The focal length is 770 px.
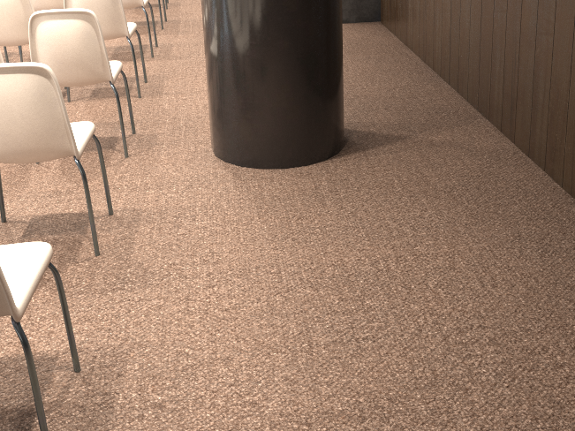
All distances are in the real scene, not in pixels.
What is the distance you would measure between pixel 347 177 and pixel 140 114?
1.81 metres

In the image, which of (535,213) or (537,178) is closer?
(535,213)

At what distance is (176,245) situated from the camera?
354cm

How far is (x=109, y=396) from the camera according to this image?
8.59ft

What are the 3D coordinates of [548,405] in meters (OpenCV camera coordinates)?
(0.81, 0.58, 2.48)

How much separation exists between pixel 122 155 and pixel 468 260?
2.22 m

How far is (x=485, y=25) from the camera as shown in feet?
15.6

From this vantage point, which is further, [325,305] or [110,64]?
[110,64]

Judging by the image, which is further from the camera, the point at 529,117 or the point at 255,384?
the point at 529,117

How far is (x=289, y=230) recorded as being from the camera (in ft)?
11.9

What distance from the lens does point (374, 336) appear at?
285 centimetres

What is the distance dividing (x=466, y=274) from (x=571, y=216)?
77 centimetres

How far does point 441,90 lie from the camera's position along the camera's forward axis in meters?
5.52

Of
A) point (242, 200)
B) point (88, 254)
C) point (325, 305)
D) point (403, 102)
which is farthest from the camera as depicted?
point (403, 102)

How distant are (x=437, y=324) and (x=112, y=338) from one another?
46.4 inches

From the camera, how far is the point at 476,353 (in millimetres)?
2729

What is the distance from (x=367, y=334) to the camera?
286 centimetres

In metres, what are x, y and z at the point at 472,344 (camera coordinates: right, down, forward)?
(0.65, 0.45, 2.78)

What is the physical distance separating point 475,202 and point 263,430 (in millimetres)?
1824

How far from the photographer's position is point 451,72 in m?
5.55

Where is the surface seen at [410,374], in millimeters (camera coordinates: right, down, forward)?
(407, 517, 2649)

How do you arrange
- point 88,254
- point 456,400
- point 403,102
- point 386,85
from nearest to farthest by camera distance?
point 456,400, point 88,254, point 403,102, point 386,85

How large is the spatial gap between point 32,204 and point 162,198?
0.66m
